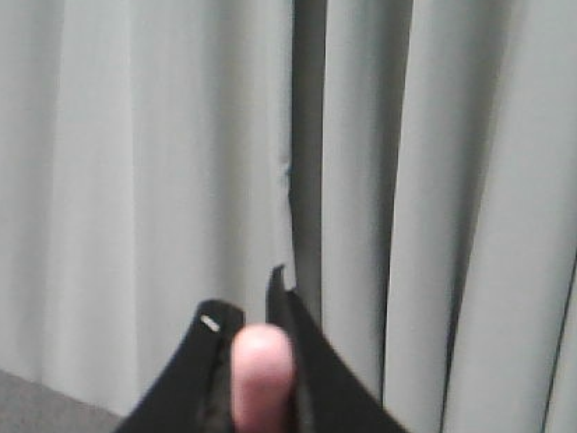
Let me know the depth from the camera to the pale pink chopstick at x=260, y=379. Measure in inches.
3.4 in
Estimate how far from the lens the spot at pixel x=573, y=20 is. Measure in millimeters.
507 mm
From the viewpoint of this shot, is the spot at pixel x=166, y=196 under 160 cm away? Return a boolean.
True
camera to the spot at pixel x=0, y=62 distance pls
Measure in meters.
0.700 m
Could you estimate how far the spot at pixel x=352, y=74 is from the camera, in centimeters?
56.9 cm
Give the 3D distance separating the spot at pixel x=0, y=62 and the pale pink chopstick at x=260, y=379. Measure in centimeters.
70.7 cm
